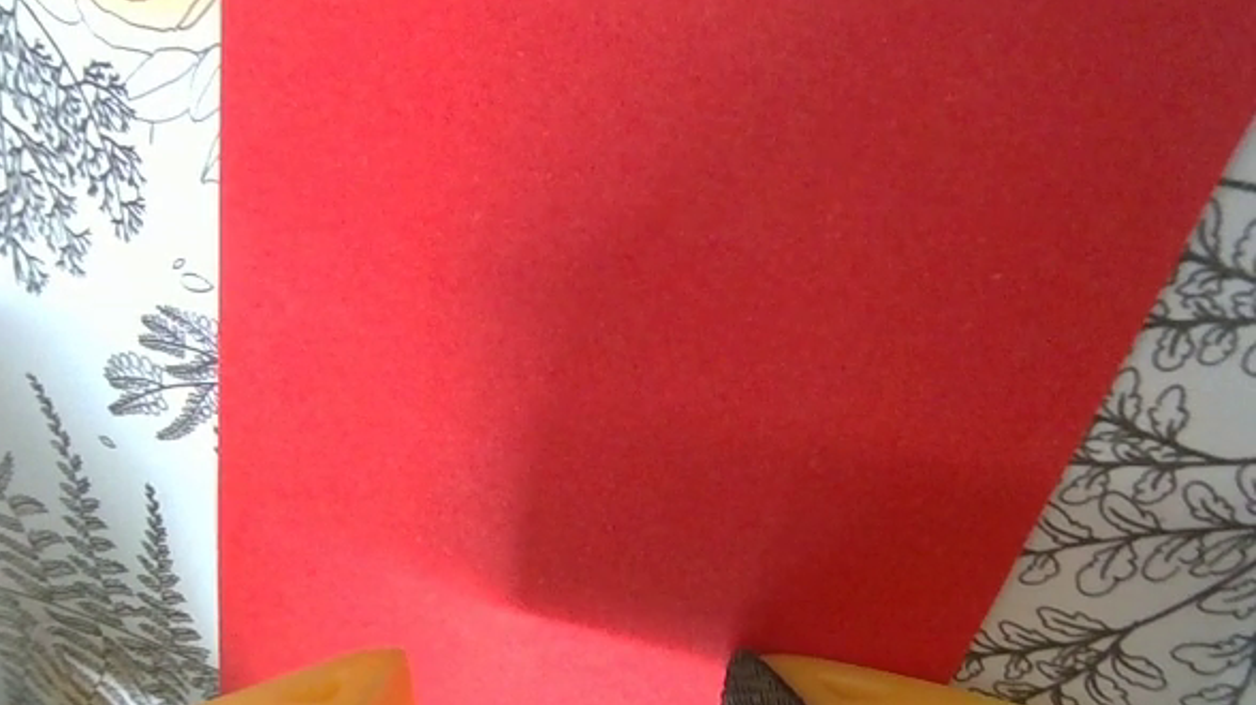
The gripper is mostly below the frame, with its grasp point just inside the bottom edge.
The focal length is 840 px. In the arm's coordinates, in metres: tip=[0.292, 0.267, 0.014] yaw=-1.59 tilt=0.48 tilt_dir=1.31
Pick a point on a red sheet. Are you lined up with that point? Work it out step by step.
Red sheet: pixel (708, 214)
Where the gripper would land: (608, 654)
Gap right in the image ≈ 0.011 m
Gap up in the image ≈ 0.052 m
Image right, in the arm's axes = (cos(yaw), sin(yaw)) = (cos(-1.59), sin(-1.59)) = (-0.019, -1.000)
Image up, in the arm's axes = (-sin(yaw), cos(yaw)) = (1.000, -0.019)
Move = gap right * image right + gap up * image up = 0.011 * (-0.019, -1.000) + 0.052 * (1.000, -0.019) = (0.052, -0.012) m
New position = tip + move = (0.292, 0.267) + (0.052, -0.012) = (0.344, 0.255) m
Length of the move = sqrt(0.052^2 + (-0.012)^2) = 0.053 m
Lined up (within 0.02 m)? 0.053 >= 0.02, so no
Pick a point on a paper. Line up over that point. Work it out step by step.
Paper: pixel (56, 20)
Where the gripper would land: (608, 654)
Gap right in the image ≈ -0.075 m
Gap up in the image ≈ 0.073 m
Image right, in the arm's axes = (cos(yaw), sin(yaw)) = (cos(-1.59), sin(-1.59)) = (-0.019, -1.000)
Image up, in the arm's axes = (-sin(yaw), cos(yaw)) = (1.000, -0.019)
Move = gap right * image right + gap up * image up = -0.075 * (-0.019, -1.000) + 0.073 * (1.000, -0.019) = (0.074, 0.074) m
New position = tip + move = (0.292, 0.267) + (0.074, 0.074) = (0.366, 0.341) m
Length of the move = sqrt(0.074^2 + 0.074^2) = 0.105 m
Lined up already (within 0.02 m)? 0.105 >= 0.02, so no
